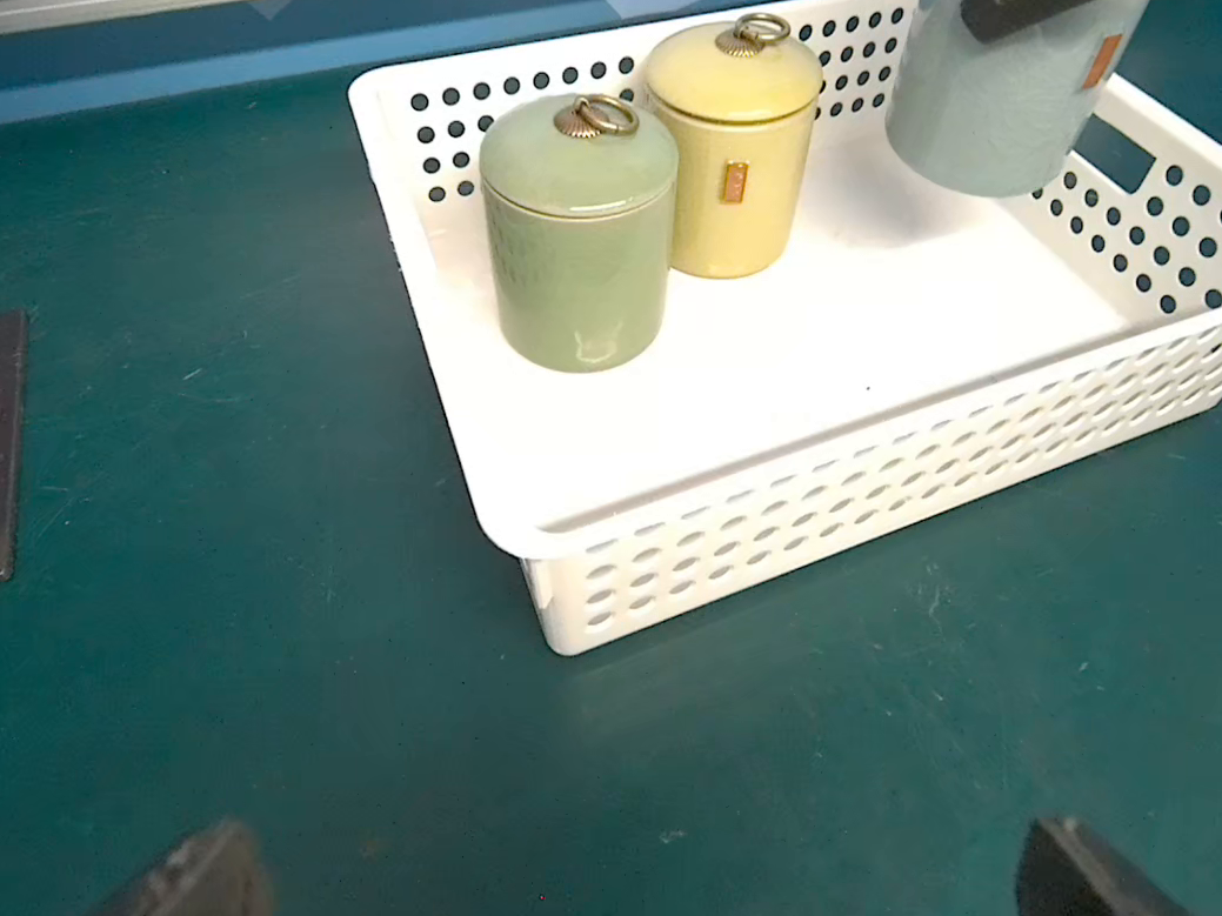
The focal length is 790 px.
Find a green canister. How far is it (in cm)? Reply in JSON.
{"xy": [581, 235], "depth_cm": 29.7}
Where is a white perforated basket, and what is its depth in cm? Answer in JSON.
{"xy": [872, 502], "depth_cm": 27.3}
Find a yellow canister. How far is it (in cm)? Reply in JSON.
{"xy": [735, 159], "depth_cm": 34.3}
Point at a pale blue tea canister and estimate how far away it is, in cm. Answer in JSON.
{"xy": [996, 99], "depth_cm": 29.6}
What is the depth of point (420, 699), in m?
0.257
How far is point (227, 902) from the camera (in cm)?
9.2
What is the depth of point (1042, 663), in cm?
27.2
